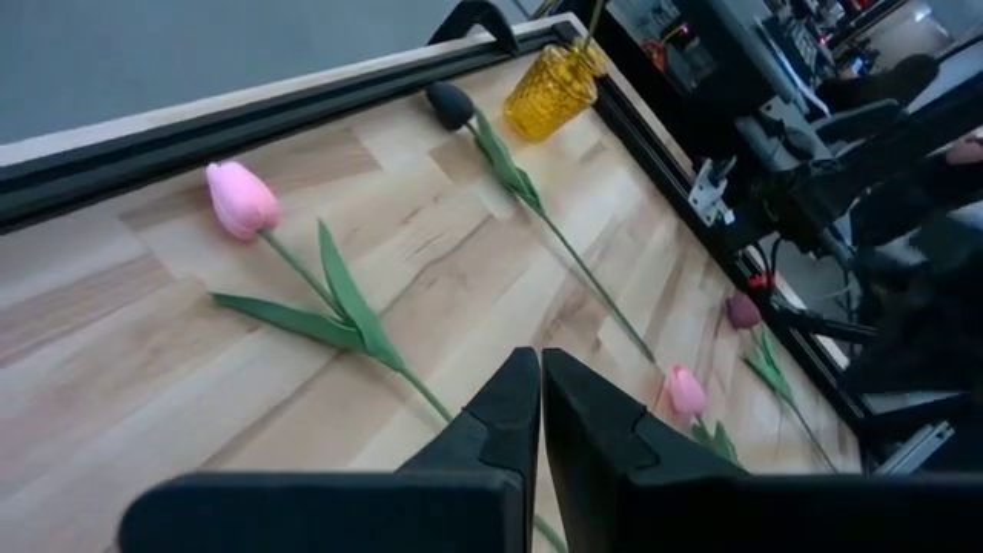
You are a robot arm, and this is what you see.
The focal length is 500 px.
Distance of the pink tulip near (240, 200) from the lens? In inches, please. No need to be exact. Around 10 inches.
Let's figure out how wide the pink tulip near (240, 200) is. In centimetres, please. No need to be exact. Maybe 3 centimetres.
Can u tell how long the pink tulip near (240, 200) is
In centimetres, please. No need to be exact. 4 centimetres end to end.
